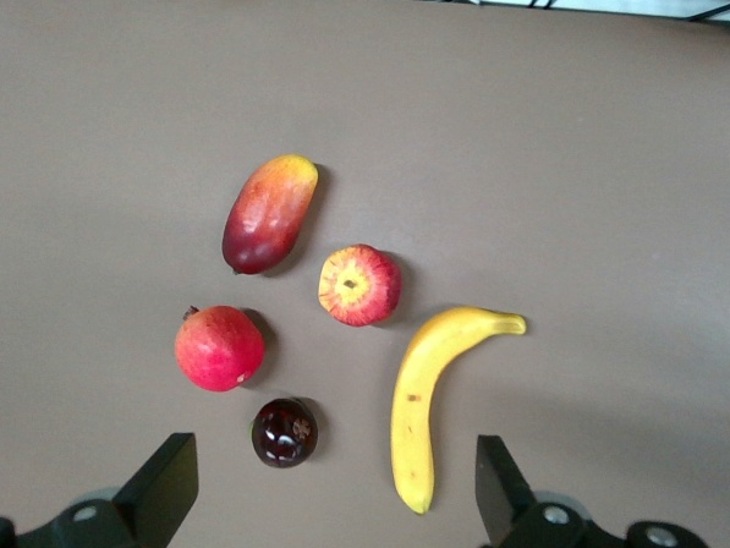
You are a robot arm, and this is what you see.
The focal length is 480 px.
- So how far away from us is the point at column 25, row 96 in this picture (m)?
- 0.556 m
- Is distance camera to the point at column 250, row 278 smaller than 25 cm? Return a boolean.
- false
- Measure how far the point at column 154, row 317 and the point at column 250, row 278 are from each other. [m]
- 0.121 m
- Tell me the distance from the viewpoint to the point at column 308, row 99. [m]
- 0.465 m
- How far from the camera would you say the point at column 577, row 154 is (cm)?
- 39.9 cm
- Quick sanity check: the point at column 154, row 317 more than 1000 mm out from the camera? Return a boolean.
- false
